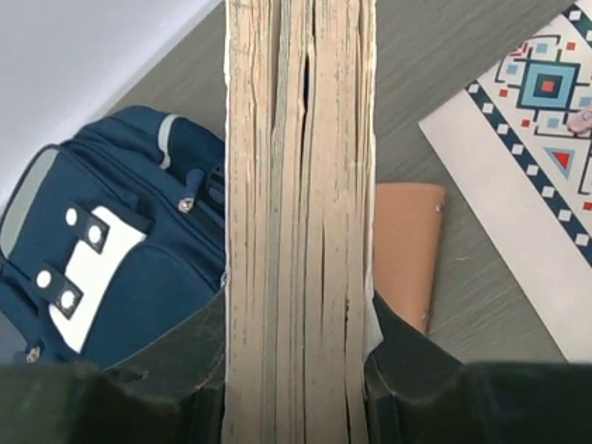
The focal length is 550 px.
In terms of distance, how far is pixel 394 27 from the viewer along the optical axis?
444 mm

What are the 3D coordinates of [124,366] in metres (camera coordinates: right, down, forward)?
(-0.025, 0.021, 0.081)

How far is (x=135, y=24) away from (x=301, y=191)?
22.75 inches

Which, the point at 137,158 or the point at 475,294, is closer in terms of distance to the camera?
the point at 475,294

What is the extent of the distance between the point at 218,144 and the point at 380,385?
0.374 meters

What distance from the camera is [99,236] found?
1.436 ft

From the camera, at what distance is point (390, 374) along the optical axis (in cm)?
7.8

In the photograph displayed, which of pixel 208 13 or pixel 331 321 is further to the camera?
pixel 208 13

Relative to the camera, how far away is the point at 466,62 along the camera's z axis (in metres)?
0.397

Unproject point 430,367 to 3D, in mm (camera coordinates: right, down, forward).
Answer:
(20, 21, 79)

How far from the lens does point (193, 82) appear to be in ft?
1.882

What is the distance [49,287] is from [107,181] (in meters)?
0.100

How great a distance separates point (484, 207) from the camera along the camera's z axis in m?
0.360

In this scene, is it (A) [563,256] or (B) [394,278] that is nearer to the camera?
(A) [563,256]

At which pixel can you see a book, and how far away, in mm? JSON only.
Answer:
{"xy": [300, 158], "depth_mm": 93}

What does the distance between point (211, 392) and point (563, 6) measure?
1.280 ft

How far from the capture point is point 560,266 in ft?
1.065

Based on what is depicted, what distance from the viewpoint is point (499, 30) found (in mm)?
388
